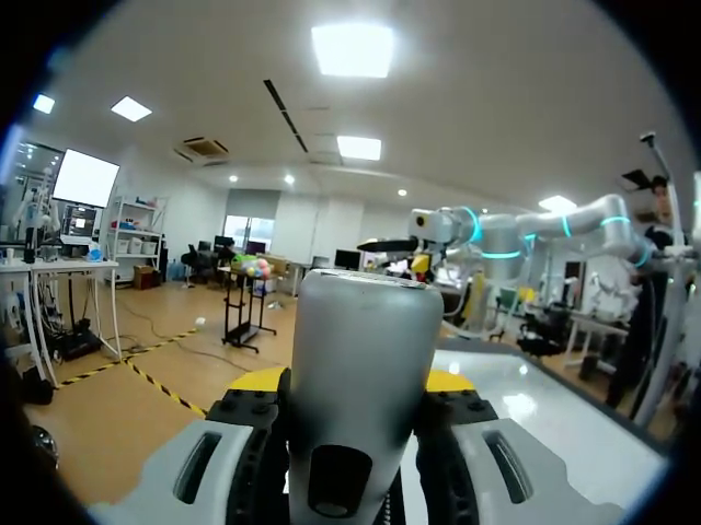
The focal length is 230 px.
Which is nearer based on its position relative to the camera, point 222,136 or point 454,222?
point 454,222

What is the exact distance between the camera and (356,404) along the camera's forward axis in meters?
0.065

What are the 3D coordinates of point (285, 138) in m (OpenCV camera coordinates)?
(-1.025, -1.926, 2.863)

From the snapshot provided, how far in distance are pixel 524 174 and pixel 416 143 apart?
5.555 feet

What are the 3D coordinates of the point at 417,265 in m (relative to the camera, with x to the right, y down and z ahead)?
(0.103, -0.009, 0.379)

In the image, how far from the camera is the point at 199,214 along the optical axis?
14.203 feet

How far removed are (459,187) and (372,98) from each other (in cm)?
246.8

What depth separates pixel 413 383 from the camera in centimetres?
7.0

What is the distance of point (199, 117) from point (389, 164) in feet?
9.783

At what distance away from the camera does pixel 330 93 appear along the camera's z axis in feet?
6.092

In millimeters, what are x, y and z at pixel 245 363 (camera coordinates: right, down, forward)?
(-938, 793, 1708)

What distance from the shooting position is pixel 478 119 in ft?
5.930

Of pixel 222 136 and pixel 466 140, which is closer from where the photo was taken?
pixel 466 140

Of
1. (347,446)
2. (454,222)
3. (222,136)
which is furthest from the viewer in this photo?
(222,136)

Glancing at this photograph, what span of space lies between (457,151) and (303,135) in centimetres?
209.6

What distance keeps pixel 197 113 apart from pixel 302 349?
346.4 cm

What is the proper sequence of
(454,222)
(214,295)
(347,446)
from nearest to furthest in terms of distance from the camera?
1. (347,446)
2. (454,222)
3. (214,295)

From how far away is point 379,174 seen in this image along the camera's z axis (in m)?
3.784

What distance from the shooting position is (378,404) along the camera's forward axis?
0.065 metres

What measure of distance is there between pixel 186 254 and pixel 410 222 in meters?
4.795

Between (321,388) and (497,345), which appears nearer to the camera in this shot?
(321,388)

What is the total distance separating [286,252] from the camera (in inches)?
193.77

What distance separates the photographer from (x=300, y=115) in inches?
89.76
